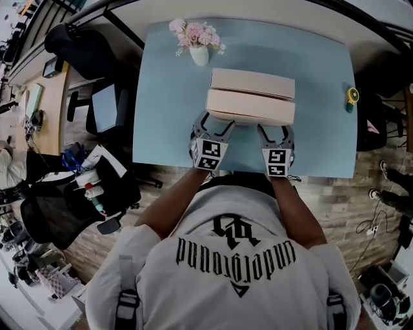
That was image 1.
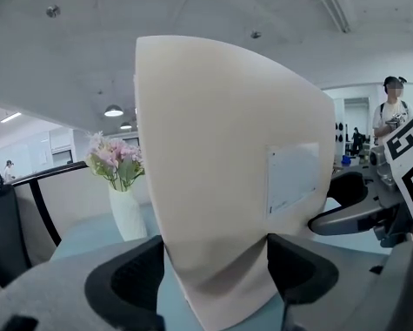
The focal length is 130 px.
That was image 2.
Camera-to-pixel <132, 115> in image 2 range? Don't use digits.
five hundred seventy-two centimetres
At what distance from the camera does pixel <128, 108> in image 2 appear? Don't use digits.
five hundred twenty-five centimetres
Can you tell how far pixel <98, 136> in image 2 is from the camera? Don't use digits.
twenty-five centimetres
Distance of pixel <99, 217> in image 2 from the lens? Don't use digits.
fifty centimetres
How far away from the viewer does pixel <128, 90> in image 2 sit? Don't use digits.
four hundred seven centimetres
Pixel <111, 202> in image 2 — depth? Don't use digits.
twenty-eight centimetres
